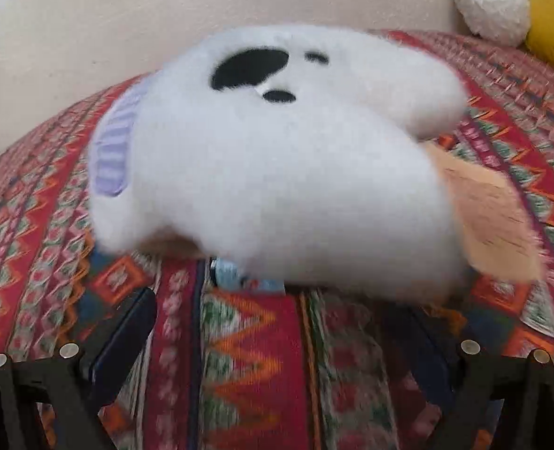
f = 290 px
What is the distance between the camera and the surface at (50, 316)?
Somewhere near 142mm.
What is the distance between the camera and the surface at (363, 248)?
Somewhere near 75mm.
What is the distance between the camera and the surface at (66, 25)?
Somewhere near 324mm.
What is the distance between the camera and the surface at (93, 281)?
Somewhere near 156mm.
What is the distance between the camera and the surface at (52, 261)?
Somewhere near 172mm.
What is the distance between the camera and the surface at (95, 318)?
Somewhere near 139mm.
